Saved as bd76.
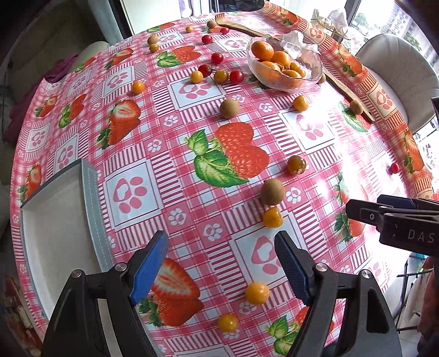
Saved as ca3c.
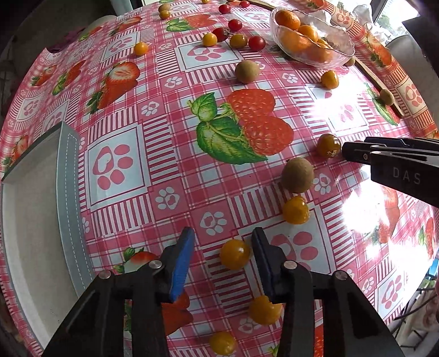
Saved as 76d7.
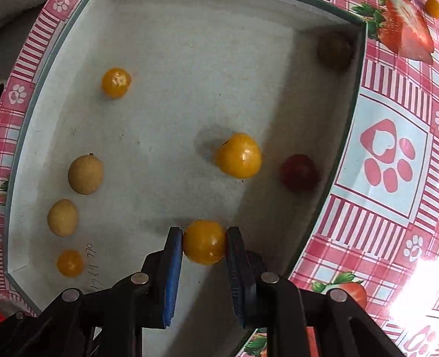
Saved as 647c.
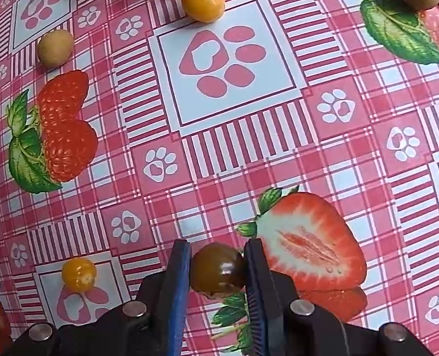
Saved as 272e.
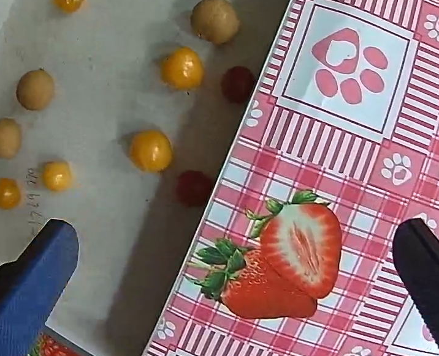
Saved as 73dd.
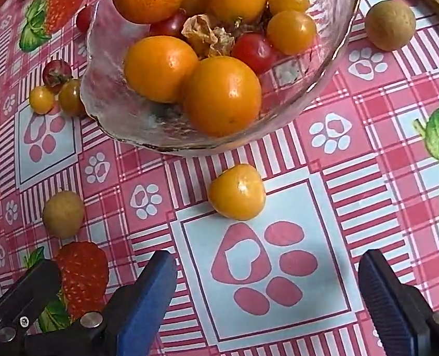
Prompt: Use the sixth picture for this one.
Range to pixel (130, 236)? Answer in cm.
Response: The camera is 16.5cm from pixel (130, 236).

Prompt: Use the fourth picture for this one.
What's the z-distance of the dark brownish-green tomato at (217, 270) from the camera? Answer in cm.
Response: The dark brownish-green tomato at (217, 270) sits about 11.3cm away.

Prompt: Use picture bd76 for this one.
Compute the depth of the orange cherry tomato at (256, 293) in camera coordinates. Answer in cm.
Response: It's about 13.7cm away.

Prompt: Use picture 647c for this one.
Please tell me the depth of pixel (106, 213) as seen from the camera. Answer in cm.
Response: Approximately 17.2cm.

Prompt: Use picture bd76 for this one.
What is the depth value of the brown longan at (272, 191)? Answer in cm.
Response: It's 15.9cm away.

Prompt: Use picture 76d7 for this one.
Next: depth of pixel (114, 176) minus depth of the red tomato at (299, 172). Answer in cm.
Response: Approximately 3.3cm.

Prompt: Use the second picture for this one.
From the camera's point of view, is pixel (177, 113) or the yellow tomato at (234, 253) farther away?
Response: Pixel (177, 113), it's more distant.

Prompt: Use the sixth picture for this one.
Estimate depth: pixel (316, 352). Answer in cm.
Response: Close to 12.5cm.

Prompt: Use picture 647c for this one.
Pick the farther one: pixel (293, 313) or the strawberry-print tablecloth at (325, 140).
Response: Farther: the strawberry-print tablecloth at (325, 140)

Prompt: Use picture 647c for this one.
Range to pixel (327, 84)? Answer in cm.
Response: Depth: 15.1cm.

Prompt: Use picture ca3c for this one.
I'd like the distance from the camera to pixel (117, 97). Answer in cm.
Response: About 16.2cm from the camera.

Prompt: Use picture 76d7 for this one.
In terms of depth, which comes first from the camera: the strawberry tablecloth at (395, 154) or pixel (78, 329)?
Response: Pixel (78, 329) is closer.

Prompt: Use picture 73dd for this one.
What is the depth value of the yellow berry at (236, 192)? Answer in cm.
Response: 12.8cm, roughly.

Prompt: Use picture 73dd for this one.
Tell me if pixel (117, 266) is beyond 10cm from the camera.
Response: yes

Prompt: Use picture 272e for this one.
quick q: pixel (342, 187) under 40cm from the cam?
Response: yes

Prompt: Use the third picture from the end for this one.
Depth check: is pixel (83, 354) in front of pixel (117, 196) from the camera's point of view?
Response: yes

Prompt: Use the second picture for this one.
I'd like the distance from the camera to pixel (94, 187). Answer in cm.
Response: Estimated at 13.5cm.

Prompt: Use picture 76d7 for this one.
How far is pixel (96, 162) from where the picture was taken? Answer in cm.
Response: Its depth is about 13.2cm.

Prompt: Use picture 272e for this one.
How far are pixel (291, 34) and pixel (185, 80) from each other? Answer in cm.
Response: They're about 7.0cm apart.

